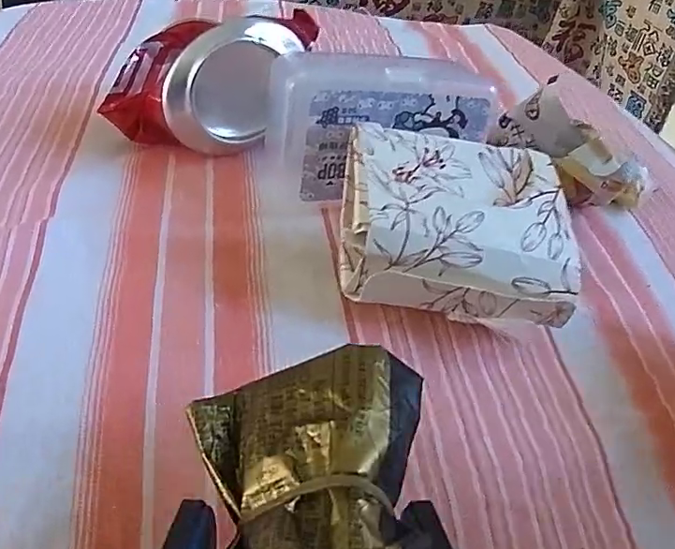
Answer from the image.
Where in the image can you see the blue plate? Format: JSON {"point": null}
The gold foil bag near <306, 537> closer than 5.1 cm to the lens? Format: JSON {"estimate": false}
